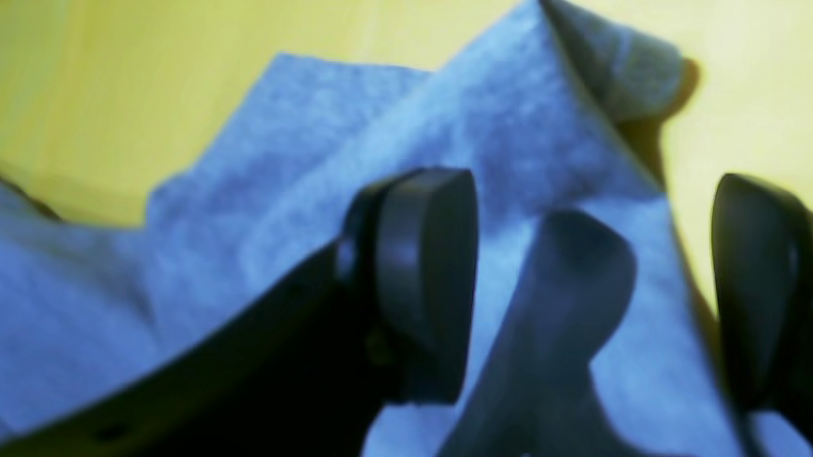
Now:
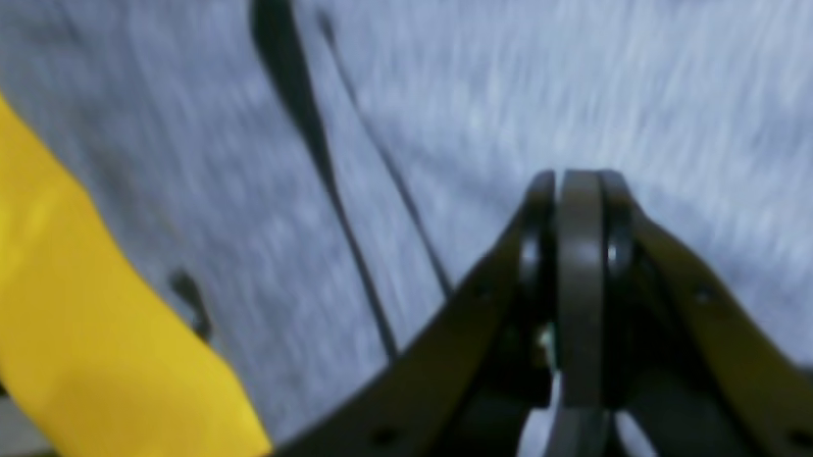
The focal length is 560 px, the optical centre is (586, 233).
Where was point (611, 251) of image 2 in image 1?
moved
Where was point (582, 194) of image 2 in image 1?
moved
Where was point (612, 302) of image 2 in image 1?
moved
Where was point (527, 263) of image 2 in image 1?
on the gripper
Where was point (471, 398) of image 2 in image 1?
on the gripper
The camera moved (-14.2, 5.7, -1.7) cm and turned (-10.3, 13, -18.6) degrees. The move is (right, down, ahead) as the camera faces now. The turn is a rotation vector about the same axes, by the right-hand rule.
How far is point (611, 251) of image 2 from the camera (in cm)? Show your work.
Match in image 1: it moved, so can't triangulate
Depth ≈ 9.7 cm
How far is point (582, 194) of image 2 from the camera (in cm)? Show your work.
Match in image 1: it moved, so can't triangulate
Depth ≈ 10.4 cm
